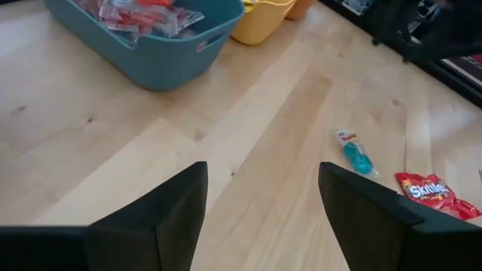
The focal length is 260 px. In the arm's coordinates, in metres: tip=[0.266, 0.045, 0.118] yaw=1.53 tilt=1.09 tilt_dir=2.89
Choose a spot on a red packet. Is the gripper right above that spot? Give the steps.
Red packet: at (428, 190)
Where the gripper would land: (195, 253)
Offset right in the image ≈ 0.284 m
Offset up in the image ≈ 0.097 m
Image right, in the arm's axes = (cos(yaw), sin(yaw)) = (cos(1.53), sin(1.53)) = (0.041, 0.999)
Image up, in the arm's axes = (-sin(yaw), cos(yaw)) = (-0.999, 0.041)
Move = offset right × image right + offset up × image up = 0.284 × (0.041, 0.999) + 0.097 × (-0.999, 0.041) = (-0.085, 0.288) m
New position = tip + move = (0.266, 0.045) + (-0.085, 0.288) = (0.181, 0.333) m
Distance to move = √((-0.085)² + 0.288²) = 0.300 m
Lined up (within 0.02 m)? 0.300 ≥ 0.02, so no
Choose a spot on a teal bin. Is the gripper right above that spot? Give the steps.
Teal bin: at (163, 62)
Where the gripper would land: (195, 253)
Offset right in the image ≈ -0.061 m
Offset up in the image ≈ 0.141 m
Image right, in the arm's axes = (cos(yaw), sin(yaw)) = (cos(1.53), sin(1.53)) = (0.041, 0.999)
Image up, in the arm's axes = (-sin(yaw), cos(yaw)) = (-0.999, 0.041)
Move = offset right × image right + offset up × image up = -0.061 × (0.041, 0.999) + 0.141 × (-0.999, 0.041) = (-0.143, -0.055) m
New position = tip + move = (0.266, 0.045) + (-0.143, -0.055) = (0.123, -0.010) m
Distance to move = √((-0.143)² + (-0.055)²) = 0.153 m
Lined up (within 0.02 m)? 0.153 ≥ 0.02, so no
